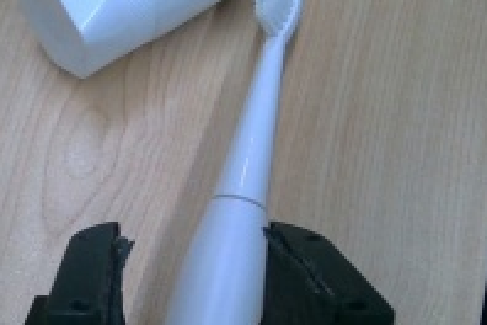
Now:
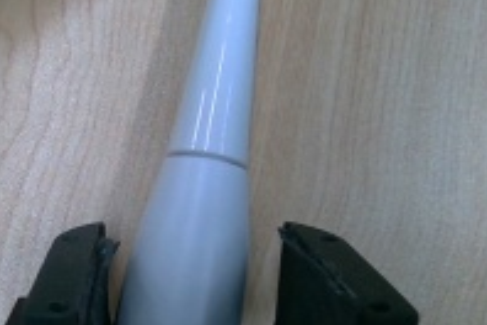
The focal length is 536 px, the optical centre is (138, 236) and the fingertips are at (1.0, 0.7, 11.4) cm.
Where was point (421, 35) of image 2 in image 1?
[387, 140]
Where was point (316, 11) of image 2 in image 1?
[315, 117]
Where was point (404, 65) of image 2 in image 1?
[375, 158]
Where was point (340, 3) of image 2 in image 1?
[332, 114]
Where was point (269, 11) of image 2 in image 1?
[283, 114]
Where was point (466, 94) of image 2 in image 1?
[418, 181]
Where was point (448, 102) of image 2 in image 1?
[406, 185]
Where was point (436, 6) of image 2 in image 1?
[397, 122]
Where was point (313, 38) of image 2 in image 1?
[313, 135]
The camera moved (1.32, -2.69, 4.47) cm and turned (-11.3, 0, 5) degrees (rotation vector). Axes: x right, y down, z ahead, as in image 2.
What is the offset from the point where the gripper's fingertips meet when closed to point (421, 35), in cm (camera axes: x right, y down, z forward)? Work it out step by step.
Same point in image 1: (387, 140)
Lens distortion: small
Corrected for the turn = (387, 140) rotated by (11.3, 0, -5) degrees = (388, 2)
Disparity in x = 388 - 421 = -33 px
Pixels from centre = 388 - 138 = 250 px
Depth = (focal length · move right - pixels from centre · move ahead) / disparity = (536 · 1.32 - 250 · 4.47) / (-33) = (707.52 - 1117.5) / (-33) = -409.98 / (-33) = 12.4 cm
Right of the camera = (x - centre x) · depth / focal length = (421 - 138) · 12.4 / 536 = 6.5 cm
Down from the camera = (y - centre y) · depth / focal length = (35 - 236) · 12.4 / 536 = -4.7 cm
Offset = (right, down, depth) - fingertips = (6.5, -4.7, 12.4) - (1.0, 0.7, 11.4) = (5.5, -5.4, 1.0) cm
Between the fingers? no
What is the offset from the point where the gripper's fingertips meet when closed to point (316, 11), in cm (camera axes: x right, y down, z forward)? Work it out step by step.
Same point in image 1: (315, 117)
Lens distortion: small
Corrected for the turn = (315, 117) rotated by (11.3, 0, -5) degrees = (311, -17)
Disparity in y = -17 - 11 = -28 px
Pixels from centre = -17 - 236 = -253 px
Depth = (focal length · move down - pixels from centre · move ahead) / disparity = (536 · (-2.69) - (-253) · 4.47) / (-28) = (-1441.84 - (-1130.91)) / (-28) = -310.93 / (-28) = 11.1 cm
Right of the camera = (x - centre x) · depth / focal length = (316 - 138) · 11.1 / 536 = 3.7 cm
Down from the camera = (y - centre y) · depth / focal length = (11 - 236) · 11.1 / 536 = -4.7 cm
Offset = (right, down, depth) - fingertips = (3.7, -4.7, 11.1) - (1.0, 0.7, 11.4) = (2.7, -5.4, -0.3) cm
Between the fingers? no
